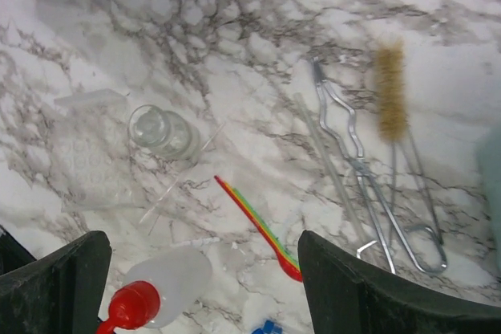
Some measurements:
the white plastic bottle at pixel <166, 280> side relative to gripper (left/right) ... left
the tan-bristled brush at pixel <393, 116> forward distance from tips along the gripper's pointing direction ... 18.8 cm
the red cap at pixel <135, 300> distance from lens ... 25.8 cm
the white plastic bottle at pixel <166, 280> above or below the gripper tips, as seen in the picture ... below
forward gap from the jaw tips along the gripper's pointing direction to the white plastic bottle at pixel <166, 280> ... 5.0 cm
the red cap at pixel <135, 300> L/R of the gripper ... left
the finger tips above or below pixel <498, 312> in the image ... above
